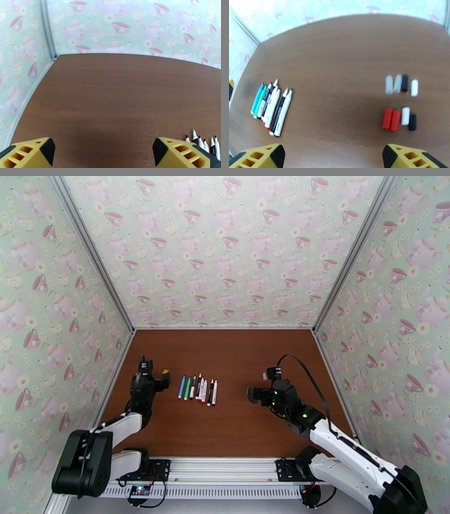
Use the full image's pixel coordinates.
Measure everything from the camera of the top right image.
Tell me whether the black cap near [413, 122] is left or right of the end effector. Right.
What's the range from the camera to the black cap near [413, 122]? 0.179 m.
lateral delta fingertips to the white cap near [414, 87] 0.162 m right.
